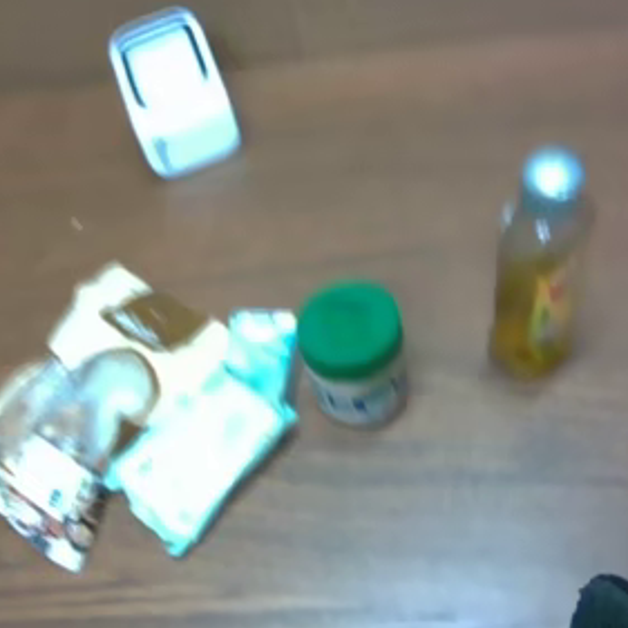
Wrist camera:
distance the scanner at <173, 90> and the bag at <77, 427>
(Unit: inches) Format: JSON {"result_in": 12.8}
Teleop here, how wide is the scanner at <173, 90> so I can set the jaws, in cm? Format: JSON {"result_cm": 9.3}
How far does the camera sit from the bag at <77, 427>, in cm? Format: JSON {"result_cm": 52.9}
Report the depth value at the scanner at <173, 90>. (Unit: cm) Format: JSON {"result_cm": 65.7}
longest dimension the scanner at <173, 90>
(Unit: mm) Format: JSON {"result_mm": 150}
